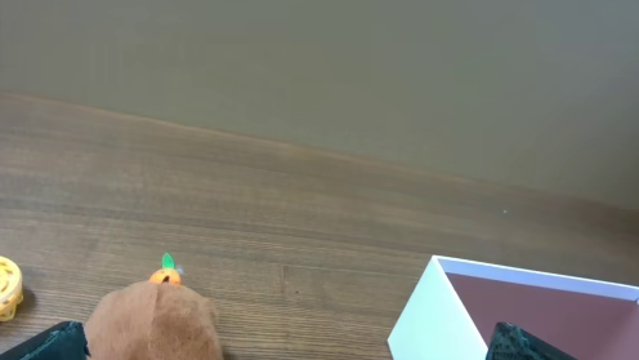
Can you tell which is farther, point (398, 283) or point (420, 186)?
point (420, 186)

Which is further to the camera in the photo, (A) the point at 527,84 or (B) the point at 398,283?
(A) the point at 527,84

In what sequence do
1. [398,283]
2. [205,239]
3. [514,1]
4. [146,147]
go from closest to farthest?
[205,239] < [398,283] < [146,147] < [514,1]

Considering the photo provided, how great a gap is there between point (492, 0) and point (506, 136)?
20.8 centimetres

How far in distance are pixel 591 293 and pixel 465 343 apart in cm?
15.7

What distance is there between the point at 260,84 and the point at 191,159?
5.92 inches

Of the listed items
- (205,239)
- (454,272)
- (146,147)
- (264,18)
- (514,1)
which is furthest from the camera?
(514,1)

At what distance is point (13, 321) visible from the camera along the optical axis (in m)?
0.252

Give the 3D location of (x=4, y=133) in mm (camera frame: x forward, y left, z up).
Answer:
(436, 348, 52)

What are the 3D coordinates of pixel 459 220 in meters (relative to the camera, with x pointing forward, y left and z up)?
(0.561, -0.182, -0.053)

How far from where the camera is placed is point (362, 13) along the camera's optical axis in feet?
1.808

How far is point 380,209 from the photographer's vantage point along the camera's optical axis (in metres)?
0.524

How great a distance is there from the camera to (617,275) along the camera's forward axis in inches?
21.81

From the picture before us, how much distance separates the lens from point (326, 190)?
1.735 feet

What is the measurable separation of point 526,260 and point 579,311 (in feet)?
0.600

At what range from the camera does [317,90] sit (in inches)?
23.36

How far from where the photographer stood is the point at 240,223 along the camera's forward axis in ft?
1.367

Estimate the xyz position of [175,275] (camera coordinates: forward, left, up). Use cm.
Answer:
(27.2, 9.7, -6.4)

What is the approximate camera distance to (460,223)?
0.554 metres

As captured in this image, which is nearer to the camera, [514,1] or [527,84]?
[514,1]

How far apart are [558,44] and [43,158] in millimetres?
673

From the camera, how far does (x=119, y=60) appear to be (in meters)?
0.532

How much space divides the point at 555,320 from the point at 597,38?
18.08 inches
